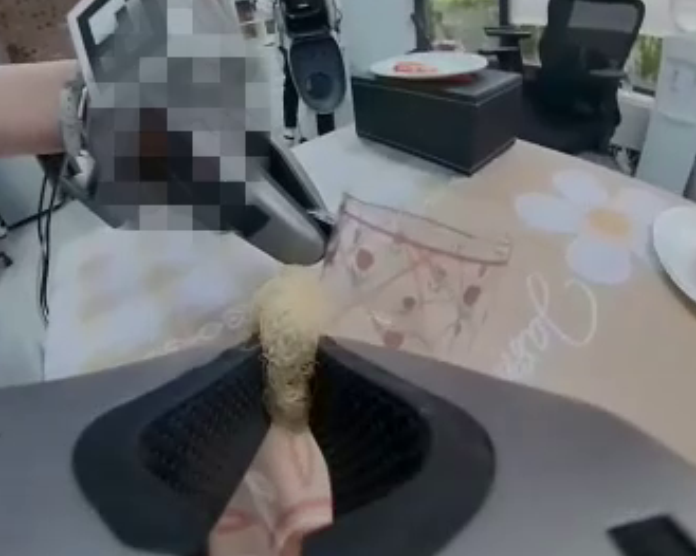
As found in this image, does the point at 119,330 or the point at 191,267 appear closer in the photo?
the point at 119,330

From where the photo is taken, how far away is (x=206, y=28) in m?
0.12

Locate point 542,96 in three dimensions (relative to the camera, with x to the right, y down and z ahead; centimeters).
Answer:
(106.6, -87.0, 139.8)

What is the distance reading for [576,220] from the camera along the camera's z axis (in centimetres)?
28.5

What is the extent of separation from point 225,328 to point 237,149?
145 millimetres

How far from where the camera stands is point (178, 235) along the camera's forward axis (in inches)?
12.68

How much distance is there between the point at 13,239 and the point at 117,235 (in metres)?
2.70

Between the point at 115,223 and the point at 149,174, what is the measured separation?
2.35 inches

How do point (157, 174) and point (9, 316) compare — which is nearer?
point (157, 174)

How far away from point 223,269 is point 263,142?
138mm

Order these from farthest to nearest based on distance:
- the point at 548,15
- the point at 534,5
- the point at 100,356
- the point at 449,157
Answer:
the point at 534,5
the point at 548,15
the point at 449,157
the point at 100,356

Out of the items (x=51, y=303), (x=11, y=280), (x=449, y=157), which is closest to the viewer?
(x=51, y=303)

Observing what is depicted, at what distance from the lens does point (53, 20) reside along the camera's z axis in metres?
1.32

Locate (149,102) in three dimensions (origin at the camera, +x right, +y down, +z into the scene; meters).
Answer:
(-0.088, -0.074, 0.109)

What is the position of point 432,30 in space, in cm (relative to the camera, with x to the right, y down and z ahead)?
(89.8, -223.5, 239.8)

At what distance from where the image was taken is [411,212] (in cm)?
32.2

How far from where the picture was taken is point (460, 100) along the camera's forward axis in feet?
0.99

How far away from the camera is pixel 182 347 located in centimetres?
22.8

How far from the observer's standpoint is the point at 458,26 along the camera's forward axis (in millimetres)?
2207

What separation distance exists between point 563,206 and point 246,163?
1.031ft

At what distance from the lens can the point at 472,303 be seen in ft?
0.79

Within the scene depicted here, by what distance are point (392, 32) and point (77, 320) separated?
10.522ft

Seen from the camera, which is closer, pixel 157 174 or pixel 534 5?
pixel 157 174
